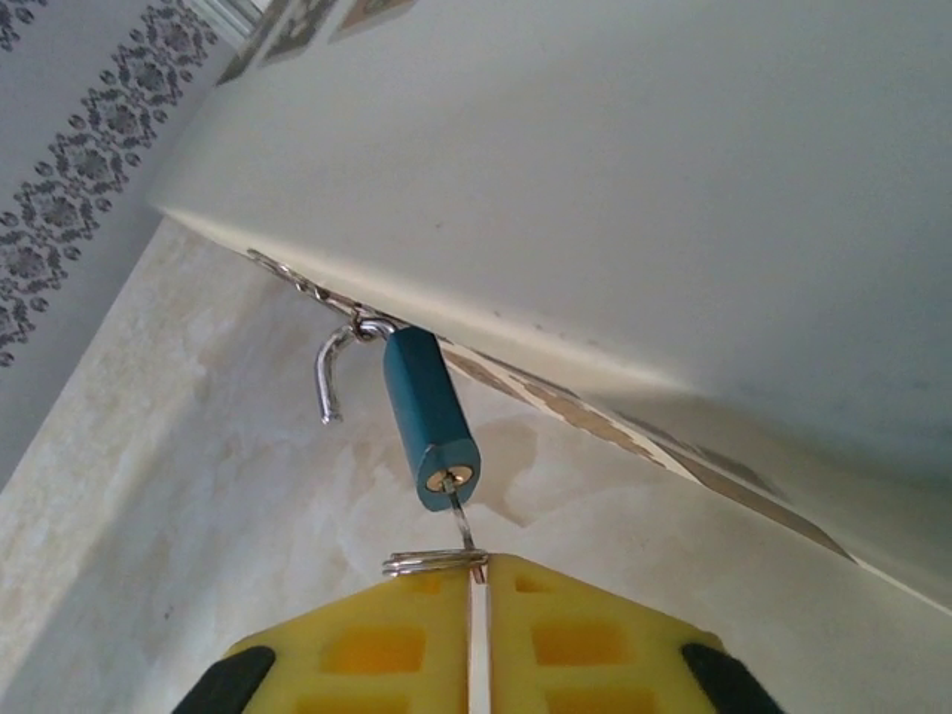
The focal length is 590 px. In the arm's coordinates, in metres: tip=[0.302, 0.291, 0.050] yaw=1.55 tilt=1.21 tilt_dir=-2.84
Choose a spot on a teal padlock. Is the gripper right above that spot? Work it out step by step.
Teal padlock: pixel (427, 417)
Where the gripper would land: (603, 627)
Gap right in the image ≈ 0.006 m, ignoring height (the point only appears left of the landing spot because of the viewpoint)
Gap up in the image ≈ 0.020 m
Image right, in the arm's axes = (cos(yaw), sin(yaw)) = (cos(1.55), sin(1.55)) = (0.021, 1.000)
Image up, in the arm's axes = (-sin(yaw), cos(yaw)) = (-1.000, 0.021)
Move = gap right × image right + gap up × image up = 0.006 × (0.021, 1.000) + 0.020 × (-1.000, 0.021) = (-0.020, 0.006) m
Goal = tip + move = (0.302, 0.291) + (-0.020, 0.006) = (0.282, 0.297) m
Length of the move = √((-0.020)² + 0.006²) = 0.021 m
Lined up (within 0.02 m)? 0.021 ≥ 0.02, so no
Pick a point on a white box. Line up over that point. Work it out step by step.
White box: pixel (670, 179)
Where the gripper would land: (603, 627)
Gap right in the image ≈ 0.054 m
Gap up in the image ≈ 0.013 m
Image right, in the arm's axes = (cos(yaw), sin(yaw)) = (cos(1.55), sin(1.55)) = (0.021, 1.000)
Image up, in the arm's axes = (-sin(yaw), cos(yaw)) = (-1.000, 0.021)
Move = gap right × image right + gap up × image up = 0.054 × (0.021, 1.000) + 0.013 × (-1.000, 0.021) = (-0.012, 0.054) m
Goal = tip + move = (0.302, 0.291) + (-0.012, 0.054) = (0.290, 0.345) m
Length of the move = √((-0.012)² + 0.054²) = 0.055 m
Already lined up (within 0.02 m)? 0.055 ≥ 0.02, so no
